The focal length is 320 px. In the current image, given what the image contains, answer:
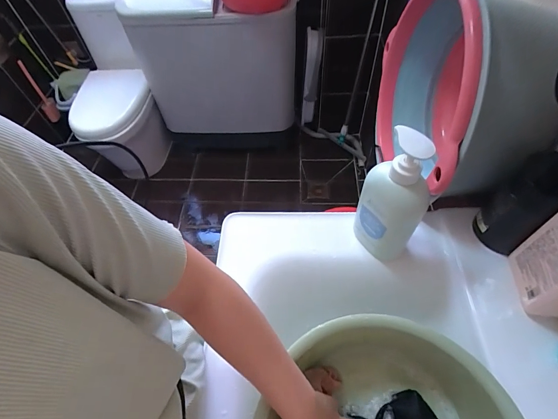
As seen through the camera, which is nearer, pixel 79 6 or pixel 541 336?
pixel 541 336

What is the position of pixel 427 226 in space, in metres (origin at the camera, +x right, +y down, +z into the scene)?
(0.246, 0.028, 0.535)

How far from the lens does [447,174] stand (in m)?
0.439

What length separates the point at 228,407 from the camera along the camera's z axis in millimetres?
416

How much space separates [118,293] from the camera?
0.259m

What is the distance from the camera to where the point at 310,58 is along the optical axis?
1.598 metres

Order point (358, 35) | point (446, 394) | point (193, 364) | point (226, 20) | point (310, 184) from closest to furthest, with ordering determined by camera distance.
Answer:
point (193, 364), point (446, 394), point (226, 20), point (358, 35), point (310, 184)

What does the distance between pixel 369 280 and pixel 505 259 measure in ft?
0.647

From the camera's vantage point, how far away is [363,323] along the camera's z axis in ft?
1.381

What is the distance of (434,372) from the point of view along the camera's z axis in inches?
19.04

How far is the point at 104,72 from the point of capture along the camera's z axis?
1.733m

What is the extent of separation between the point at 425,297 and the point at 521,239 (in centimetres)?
15.3

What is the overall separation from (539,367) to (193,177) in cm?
167.2

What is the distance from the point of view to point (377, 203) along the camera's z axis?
0.443 metres

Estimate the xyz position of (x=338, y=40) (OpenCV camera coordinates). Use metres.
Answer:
(0.280, -0.805, 1.486)

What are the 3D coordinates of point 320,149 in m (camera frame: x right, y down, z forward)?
(0.246, -0.355, 1.878)

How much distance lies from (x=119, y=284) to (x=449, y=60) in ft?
2.189

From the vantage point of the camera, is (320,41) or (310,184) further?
(310,184)

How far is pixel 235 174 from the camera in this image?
177.2cm

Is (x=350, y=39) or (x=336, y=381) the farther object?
(x=350, y=39)

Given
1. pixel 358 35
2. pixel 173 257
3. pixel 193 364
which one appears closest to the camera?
pixel 173 257

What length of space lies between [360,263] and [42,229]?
444 mm

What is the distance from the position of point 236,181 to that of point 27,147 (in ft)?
5.236
